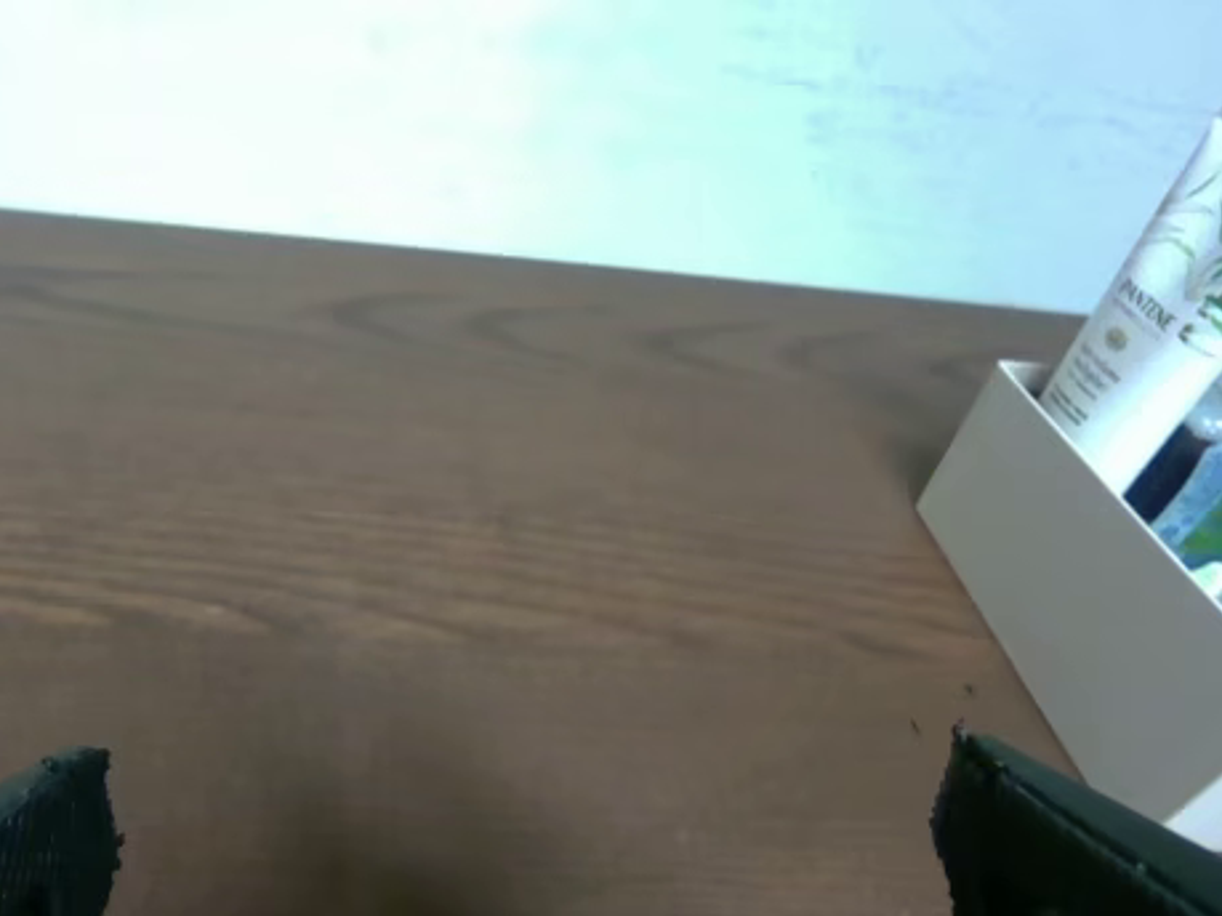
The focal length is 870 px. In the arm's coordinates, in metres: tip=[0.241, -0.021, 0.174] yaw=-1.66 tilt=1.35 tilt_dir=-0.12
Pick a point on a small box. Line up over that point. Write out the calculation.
Small box: pixel (1199, 736)
Going straight down, the gripper lands: below the picture
Offset right in the picture ≈ 0.251 m
Offset up in the picture ≈ 0.118 m
Picture right, in the arm's axes = (cos(yaw), sin(yaw)) = (cos(-1.66), sin(-1.66)) = (-0.089, -0.996)
Picture up, in the arm's axes = (-sin(yaw), cos(yaw)) = (0.996, -0.089)
Move = offset right · picture right + offset up · picture up = 0.251 · (-0.089, -0.996) + 0.118 · (0.996, -0.089) = (0.095, -0.260) m
Target = tip + move = (0.241, -0.021) + (0.095, -0.260) = (0.336, -0.281) m
Distance to move = √(0.095² + (-0.260)²) = 0.277 m
Lined up before moving (within 0.02 m)? 0.277 ≥ 0.02, so no
